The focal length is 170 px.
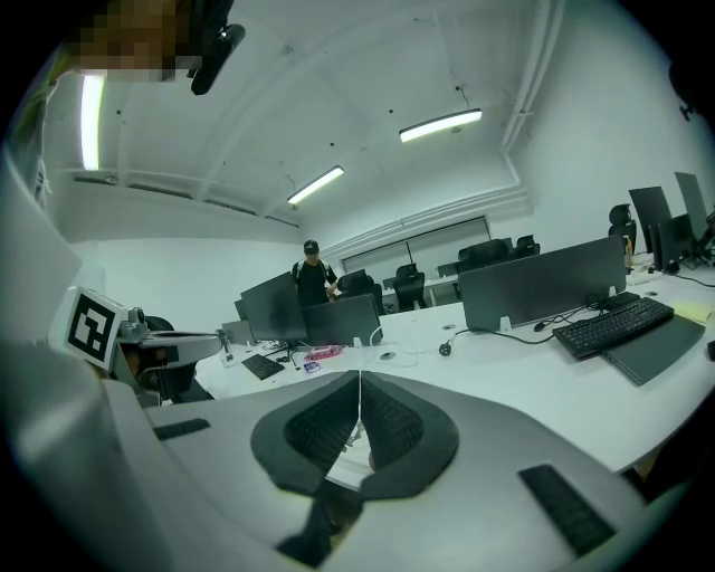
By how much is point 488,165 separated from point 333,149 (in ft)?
9.240

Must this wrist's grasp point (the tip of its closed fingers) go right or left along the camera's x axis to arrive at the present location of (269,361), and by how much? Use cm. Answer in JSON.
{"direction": "left", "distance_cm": 49.4}

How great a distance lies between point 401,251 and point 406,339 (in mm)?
3249

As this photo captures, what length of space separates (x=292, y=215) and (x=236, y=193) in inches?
62.30

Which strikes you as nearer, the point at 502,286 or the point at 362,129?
the point at 502,286

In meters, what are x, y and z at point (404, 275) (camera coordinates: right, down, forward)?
(0.582, -0.162, 2.208)

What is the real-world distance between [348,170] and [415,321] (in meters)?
3.300

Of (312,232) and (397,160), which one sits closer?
(397,160)

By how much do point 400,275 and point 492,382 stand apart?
1938 mm

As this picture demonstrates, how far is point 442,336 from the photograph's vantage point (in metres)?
0.681

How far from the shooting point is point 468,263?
1.292 m

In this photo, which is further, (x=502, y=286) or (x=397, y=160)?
(x=397, y=160)

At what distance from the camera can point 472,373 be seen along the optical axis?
0.388 meters

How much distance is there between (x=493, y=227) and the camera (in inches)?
107.56

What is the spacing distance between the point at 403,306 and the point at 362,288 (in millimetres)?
941

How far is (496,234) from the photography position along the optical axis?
8.939 ft

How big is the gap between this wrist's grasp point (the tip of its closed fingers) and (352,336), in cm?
75.5

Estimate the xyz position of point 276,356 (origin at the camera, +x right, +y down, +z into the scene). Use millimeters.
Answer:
(-514, 421, 929)

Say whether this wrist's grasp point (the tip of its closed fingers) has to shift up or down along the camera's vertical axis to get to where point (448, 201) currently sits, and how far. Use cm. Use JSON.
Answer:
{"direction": "up", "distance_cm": 153.6}

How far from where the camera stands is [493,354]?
1.396 ft

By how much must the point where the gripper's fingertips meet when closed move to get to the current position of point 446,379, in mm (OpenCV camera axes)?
(242, 200, 300)

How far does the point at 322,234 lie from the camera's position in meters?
4.098

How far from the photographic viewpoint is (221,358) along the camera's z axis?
878 millimetres

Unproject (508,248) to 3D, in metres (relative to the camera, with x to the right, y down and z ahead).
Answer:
(1.200, -0.318, 1.107)

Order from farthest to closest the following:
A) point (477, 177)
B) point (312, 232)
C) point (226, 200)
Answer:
point (312, 232), point (226, 200), point (477, 177)

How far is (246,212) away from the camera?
316.2 centimetres

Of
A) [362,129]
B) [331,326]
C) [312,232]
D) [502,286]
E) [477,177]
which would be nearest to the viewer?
[502,286]
